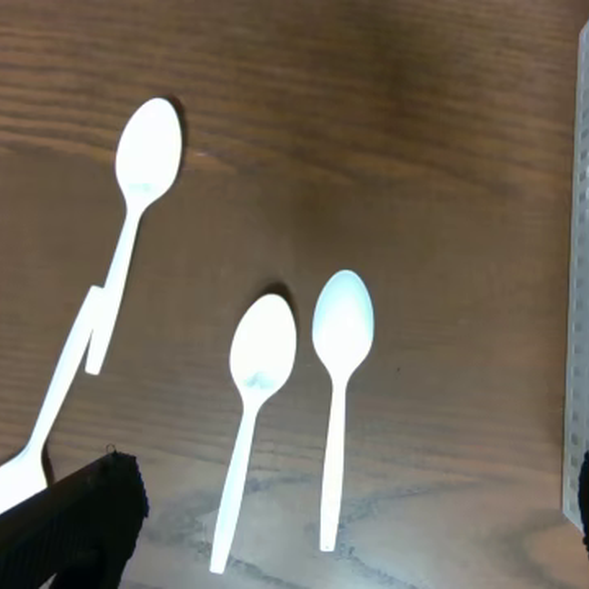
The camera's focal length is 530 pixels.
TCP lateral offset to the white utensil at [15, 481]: left by 19.8 cm
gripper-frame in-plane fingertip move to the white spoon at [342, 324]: left by 0.7 cm and down by 8.7 cm
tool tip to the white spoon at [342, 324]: 23.1 cm
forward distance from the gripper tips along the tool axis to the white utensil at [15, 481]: 15.6 cm
